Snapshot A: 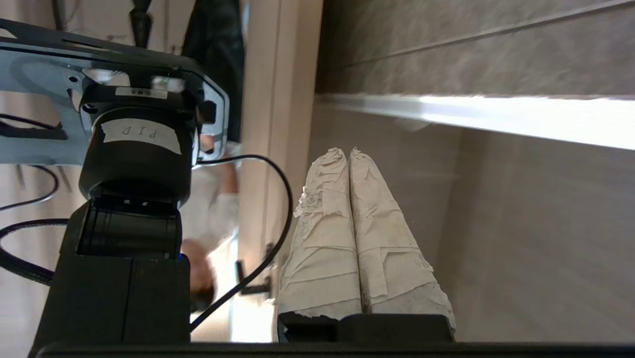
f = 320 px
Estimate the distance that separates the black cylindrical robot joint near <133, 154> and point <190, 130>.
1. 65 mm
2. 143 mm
1. 65 mm

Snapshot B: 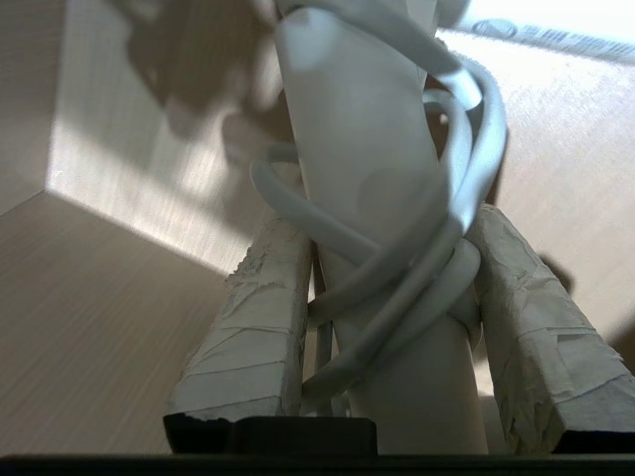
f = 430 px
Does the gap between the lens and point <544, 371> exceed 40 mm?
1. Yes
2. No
1. Yes

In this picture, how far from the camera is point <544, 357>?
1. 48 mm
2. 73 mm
2. 73 mm

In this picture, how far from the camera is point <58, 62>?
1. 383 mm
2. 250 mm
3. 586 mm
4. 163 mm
4. 163 mm

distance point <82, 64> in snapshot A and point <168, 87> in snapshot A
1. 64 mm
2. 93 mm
1. 64 mm

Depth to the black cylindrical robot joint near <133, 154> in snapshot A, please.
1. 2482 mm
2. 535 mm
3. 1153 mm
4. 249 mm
4. 249 mm

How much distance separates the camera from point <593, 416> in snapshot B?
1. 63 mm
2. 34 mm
1. 63 mm

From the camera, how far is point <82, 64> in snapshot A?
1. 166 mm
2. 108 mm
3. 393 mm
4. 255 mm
4. 255 mm

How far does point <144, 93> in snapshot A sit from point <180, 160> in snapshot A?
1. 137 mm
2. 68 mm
2. 68 mm

